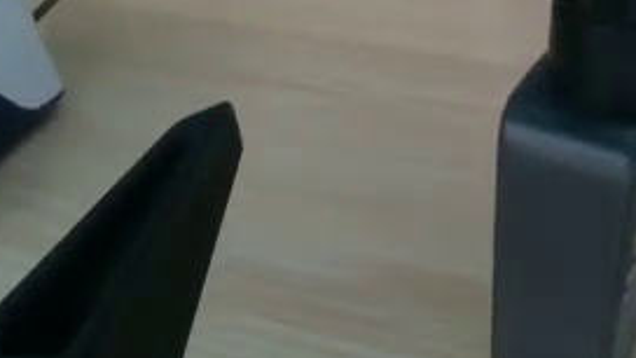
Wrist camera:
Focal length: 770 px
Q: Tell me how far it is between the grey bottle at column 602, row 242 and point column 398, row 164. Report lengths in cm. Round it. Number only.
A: 16
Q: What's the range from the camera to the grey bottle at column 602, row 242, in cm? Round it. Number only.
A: 18
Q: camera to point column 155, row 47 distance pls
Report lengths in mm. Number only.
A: 443
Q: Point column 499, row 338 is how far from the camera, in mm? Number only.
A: 225
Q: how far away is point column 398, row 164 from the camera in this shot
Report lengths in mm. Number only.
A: 334
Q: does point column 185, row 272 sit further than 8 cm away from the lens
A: yes
